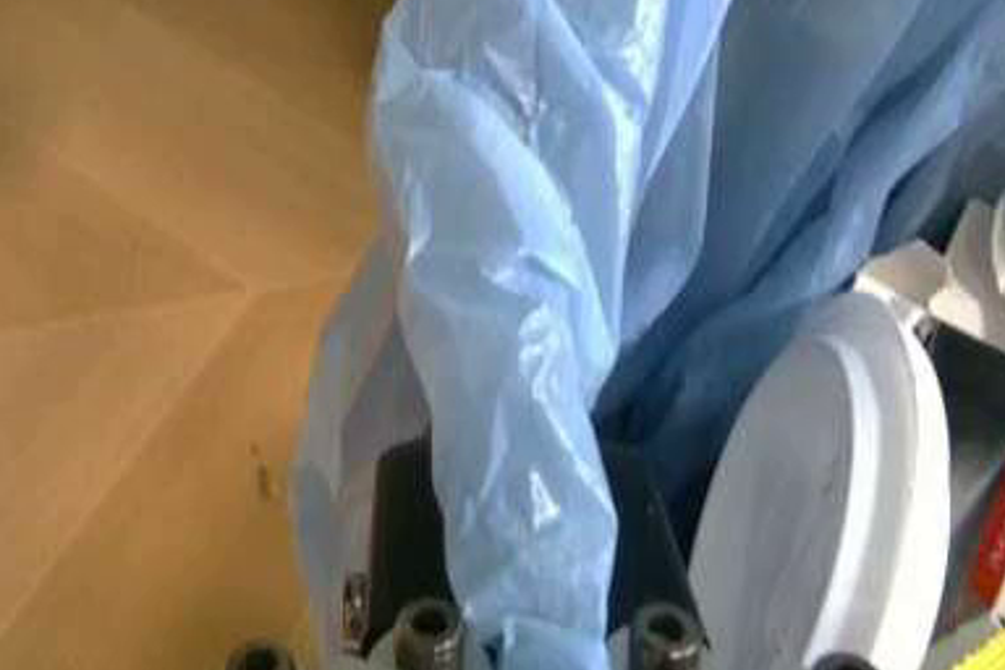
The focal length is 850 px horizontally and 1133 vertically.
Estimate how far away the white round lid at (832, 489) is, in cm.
16.2
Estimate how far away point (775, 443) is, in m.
0.168
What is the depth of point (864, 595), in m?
0.141
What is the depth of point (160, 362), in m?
0.572
